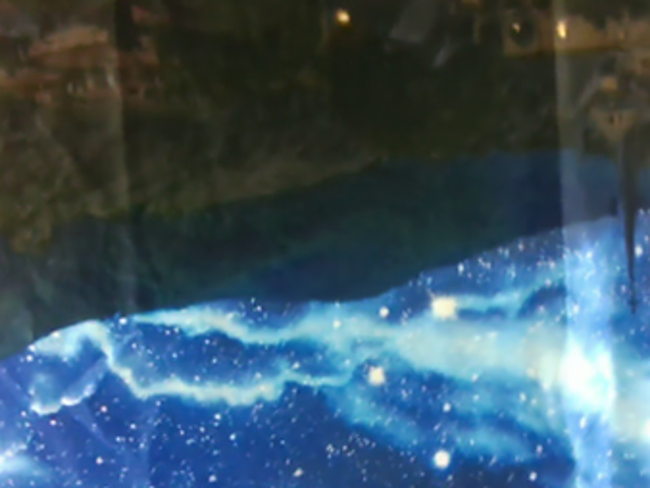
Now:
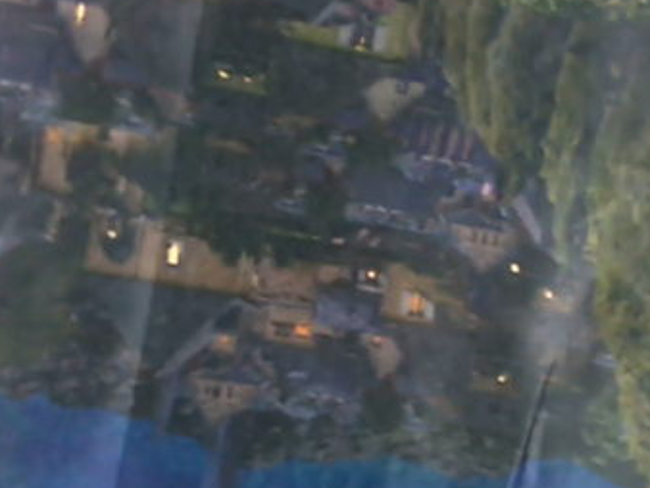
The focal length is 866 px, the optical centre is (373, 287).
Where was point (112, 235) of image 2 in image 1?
[517, 27]
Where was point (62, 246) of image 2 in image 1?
[485, 44]
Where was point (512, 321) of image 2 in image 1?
out of view
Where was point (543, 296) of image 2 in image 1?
out of view
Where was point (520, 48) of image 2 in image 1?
out of view
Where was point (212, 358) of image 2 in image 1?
[603, 96]
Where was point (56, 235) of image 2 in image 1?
[480, 37]
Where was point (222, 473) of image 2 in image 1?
[627, 173]
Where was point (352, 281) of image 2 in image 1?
out of view
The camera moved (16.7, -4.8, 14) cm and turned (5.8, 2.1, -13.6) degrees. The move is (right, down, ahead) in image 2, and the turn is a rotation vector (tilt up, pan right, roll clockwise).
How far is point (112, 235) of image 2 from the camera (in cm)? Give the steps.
In image 1: (517, 27)
Lens distortion: small
With the camera's turn undone = (517, 27) rotated by (-5.8, -2.1, 13.6) degrees = (527, 156)
Disparity in x = 527 - 112 = 415 px
Pixels from centre = 527 - 373 = 154 px
Depth = (focal length * move right - pixels from centre * move ahead) / disparity = (866 * 16.7 - 154 * 14) / 415 = (14462.2 - 2156) / 415 = 12306.2 / 415 = 29.7 cm
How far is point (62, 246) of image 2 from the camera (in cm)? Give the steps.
In image 1: (485, 44)
Lens distortion: small
With the camera's turn undone = (485, 44) rotated by (-5.8, -2.1, 13.6) degrees = (493, 165)
Disparity in x = 493 - 62 = 431 px
Pixels from centre = 493 - 373 = 120 px
Depth = (focal length * move right - pixels from centre * move ahead) / disparity = (866 * 16.7 - 120 * 14) / 431 = (14462.2 - 1680) / 431 = 12782.2 / 431 = 29.7 cm
